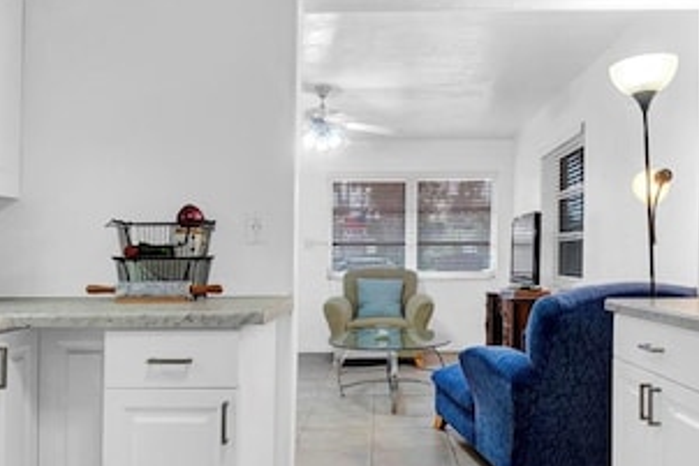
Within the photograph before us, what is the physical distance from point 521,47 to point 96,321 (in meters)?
3.34

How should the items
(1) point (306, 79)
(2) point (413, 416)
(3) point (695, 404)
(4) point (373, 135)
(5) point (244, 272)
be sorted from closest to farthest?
(3) point (695, 404), (5) point (244, 272), (2) point (413, 416), (1) point (306, 79), (4) point (373, 135)

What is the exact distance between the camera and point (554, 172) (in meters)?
5.76

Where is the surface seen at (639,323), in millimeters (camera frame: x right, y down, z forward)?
(886, 278, 1939)

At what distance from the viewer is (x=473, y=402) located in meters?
3.22

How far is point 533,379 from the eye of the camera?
8.71ft

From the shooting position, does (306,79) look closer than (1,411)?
No

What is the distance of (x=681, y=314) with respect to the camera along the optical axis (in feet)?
5.38

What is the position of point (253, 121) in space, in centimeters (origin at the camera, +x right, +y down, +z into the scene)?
(-34, -39, 239)

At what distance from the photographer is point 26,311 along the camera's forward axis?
6.04 feet

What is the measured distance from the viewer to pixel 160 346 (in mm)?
1751

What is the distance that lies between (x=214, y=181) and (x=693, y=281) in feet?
7.57

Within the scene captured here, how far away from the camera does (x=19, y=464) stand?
1.83 m

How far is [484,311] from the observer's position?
7.00 m

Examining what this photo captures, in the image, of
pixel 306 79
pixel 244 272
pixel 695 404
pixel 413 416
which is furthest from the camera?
pixel 306 79

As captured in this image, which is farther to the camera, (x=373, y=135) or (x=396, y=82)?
(x=373, y=135)

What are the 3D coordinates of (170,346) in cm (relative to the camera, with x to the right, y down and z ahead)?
(-47, 30, 175)

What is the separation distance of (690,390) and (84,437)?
1.67 metres

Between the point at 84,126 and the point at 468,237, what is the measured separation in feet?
17.4

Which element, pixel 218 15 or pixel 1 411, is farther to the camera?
pixel 218 15

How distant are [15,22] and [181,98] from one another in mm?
620

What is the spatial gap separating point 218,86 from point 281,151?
320mm

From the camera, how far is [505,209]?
711 centimetres
